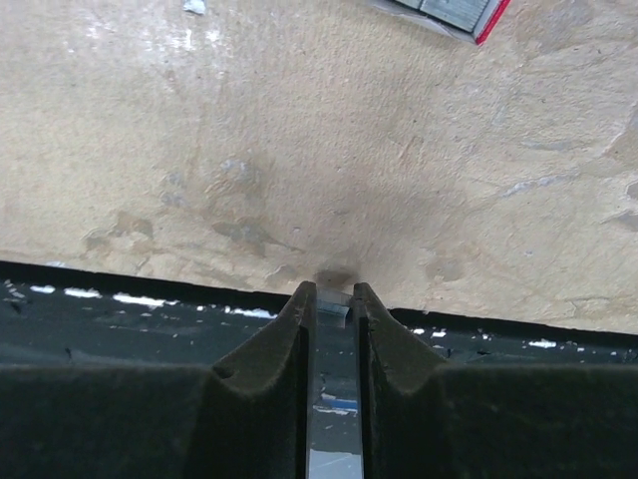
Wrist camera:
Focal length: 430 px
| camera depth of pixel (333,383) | 19.6 cm |
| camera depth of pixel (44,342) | 19.2 cm |
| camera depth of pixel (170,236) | 14.8 cm |
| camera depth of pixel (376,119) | 11.3 cm |
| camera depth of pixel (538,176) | 12.0 cm |
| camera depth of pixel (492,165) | 11.9 cm |
